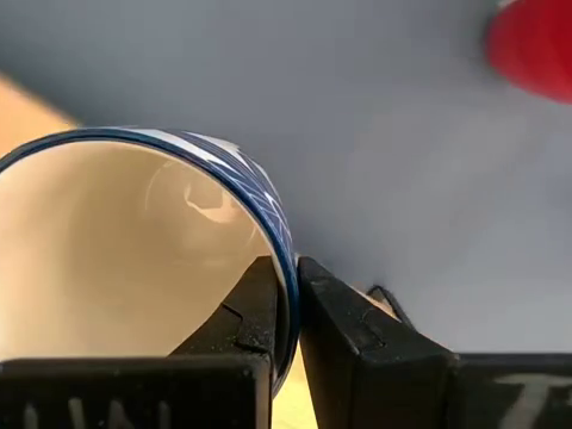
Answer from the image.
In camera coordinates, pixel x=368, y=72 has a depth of 258 mm.
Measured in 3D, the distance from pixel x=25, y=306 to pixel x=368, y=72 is 233 mm.
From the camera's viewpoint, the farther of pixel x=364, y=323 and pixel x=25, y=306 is pixel x=25, y=306.
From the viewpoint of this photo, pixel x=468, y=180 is 282 mm away.
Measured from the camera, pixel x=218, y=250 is 136 mm away.
